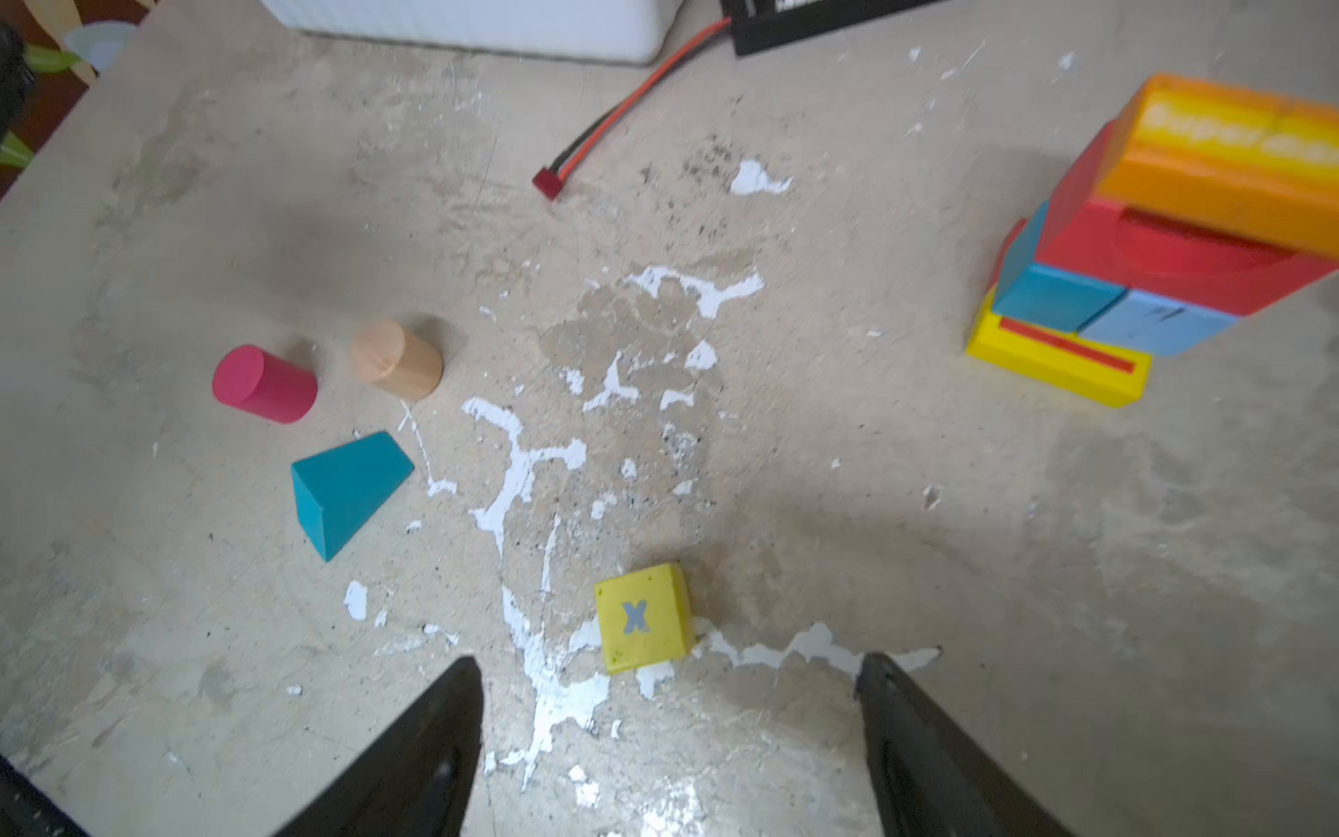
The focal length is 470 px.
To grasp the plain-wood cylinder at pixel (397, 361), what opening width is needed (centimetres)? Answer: 2.8cm
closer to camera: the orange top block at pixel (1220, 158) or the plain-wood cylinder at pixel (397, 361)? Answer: the orange top block
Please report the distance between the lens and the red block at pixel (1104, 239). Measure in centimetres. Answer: 14.4cm
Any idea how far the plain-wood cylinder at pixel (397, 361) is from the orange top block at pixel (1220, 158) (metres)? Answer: 0.284m
